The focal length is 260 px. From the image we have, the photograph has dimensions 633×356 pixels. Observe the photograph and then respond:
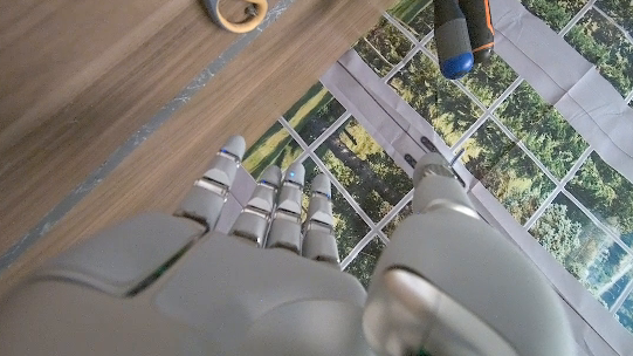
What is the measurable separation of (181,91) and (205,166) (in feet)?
0.597

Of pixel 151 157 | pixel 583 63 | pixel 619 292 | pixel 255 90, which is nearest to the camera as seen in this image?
pixel 151 157

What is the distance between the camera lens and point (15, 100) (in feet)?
0.495

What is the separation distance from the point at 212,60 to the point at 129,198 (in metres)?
0.180

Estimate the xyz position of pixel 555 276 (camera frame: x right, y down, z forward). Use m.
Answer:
(0.455, 0.174, 0.476)

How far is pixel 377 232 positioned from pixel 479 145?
271 mm

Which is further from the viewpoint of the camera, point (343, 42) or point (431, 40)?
point (431, 40)

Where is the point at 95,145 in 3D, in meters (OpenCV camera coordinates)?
(-0.178, -0.024, 0.216)

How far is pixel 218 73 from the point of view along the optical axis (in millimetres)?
277

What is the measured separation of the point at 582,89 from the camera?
56.1 centimetres

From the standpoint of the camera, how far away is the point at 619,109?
0.555 meters

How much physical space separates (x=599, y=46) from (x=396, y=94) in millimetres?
498

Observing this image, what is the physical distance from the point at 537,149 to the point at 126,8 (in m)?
0.682

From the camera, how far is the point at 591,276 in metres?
0.473

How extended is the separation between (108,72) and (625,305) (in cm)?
82.2

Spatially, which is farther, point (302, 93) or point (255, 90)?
point (302, 93)

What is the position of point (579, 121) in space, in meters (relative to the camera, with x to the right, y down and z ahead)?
(0.565, -0.112, 0.544)

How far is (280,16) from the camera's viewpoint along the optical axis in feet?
0.962

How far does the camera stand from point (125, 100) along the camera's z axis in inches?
8.20

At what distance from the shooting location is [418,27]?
589 mm

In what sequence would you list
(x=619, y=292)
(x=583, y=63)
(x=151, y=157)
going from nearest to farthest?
(x=151, y=157)
(x=619, y=292)
(x=583, y=63)

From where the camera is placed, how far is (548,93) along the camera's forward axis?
55.6 cm

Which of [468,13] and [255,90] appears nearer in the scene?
[468,13]
